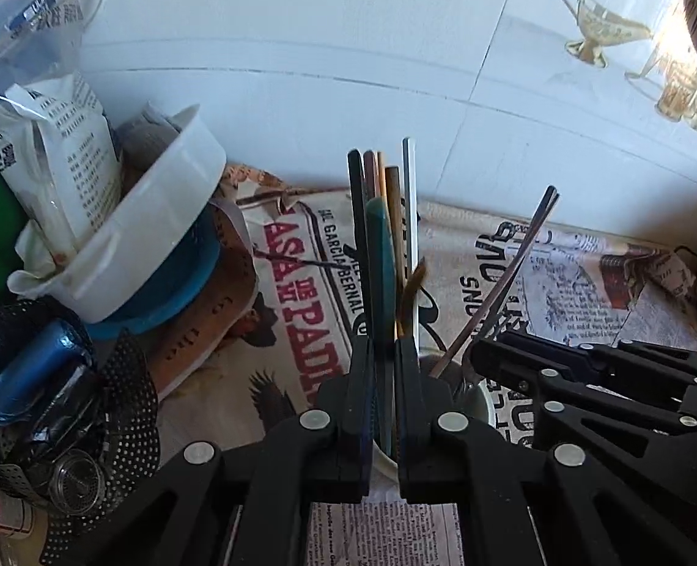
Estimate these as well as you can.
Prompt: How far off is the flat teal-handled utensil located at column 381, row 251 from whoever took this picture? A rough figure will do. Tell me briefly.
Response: Its depth is about 128 millimeters.

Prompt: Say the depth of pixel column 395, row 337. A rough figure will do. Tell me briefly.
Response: It's 127 millimeters away.

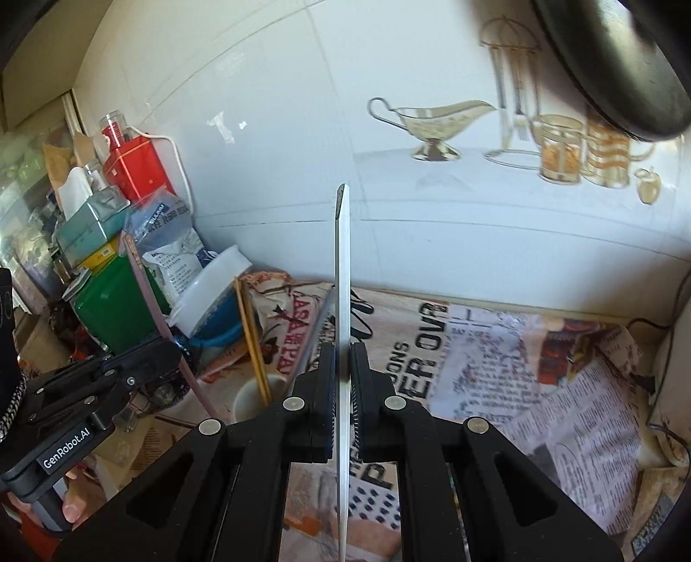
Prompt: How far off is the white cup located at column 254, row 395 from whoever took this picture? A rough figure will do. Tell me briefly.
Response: Its depth is about 298 millimeters.

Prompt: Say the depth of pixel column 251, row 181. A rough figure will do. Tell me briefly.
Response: It's 386 millimeters away.

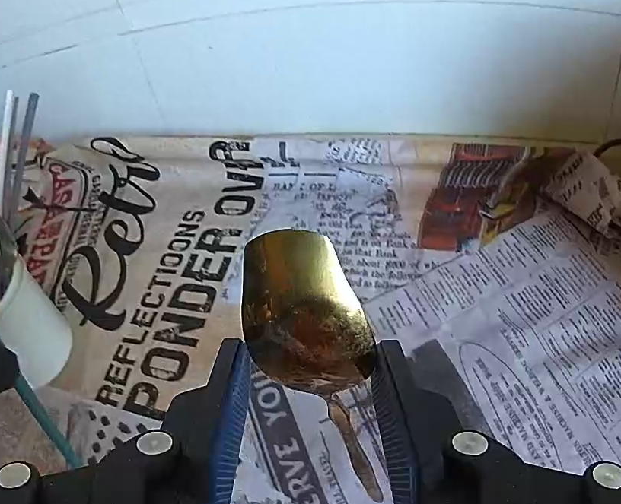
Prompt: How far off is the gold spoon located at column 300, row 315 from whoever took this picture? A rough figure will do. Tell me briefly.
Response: Its depth is about 108 millimeters.

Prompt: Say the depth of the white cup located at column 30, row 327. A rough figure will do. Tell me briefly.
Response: It's 313 millimeters away.

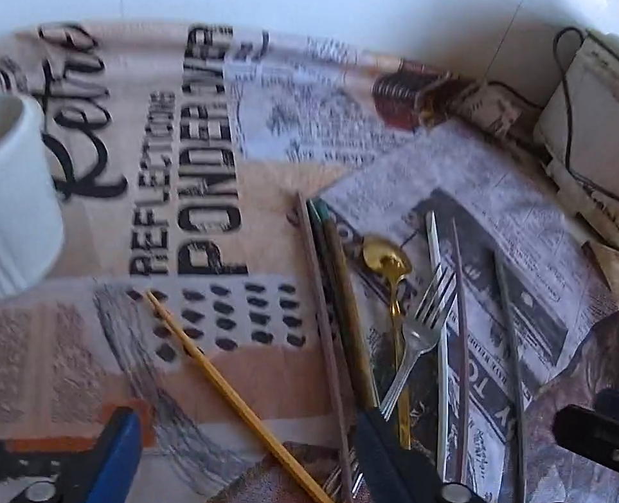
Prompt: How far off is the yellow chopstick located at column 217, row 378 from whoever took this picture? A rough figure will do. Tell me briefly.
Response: Its depth is about 182 millimeters.

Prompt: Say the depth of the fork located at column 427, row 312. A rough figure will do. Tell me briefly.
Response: It's 247 millimeters away.

